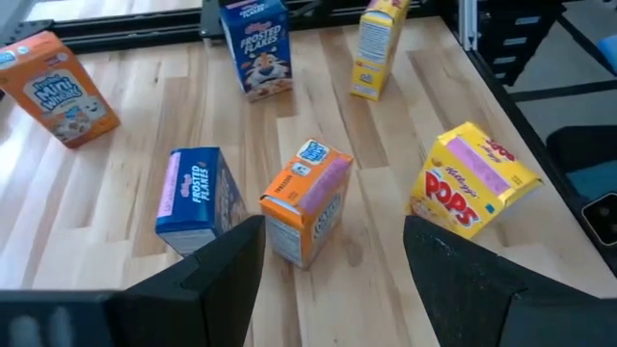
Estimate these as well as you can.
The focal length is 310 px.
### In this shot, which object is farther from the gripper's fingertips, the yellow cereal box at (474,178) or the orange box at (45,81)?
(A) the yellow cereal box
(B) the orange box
(B)

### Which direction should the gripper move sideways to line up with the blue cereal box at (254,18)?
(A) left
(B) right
(A)

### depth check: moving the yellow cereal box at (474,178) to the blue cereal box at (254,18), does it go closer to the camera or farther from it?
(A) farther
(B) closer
(A)

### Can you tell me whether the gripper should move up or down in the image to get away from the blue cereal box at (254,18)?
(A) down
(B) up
(A)

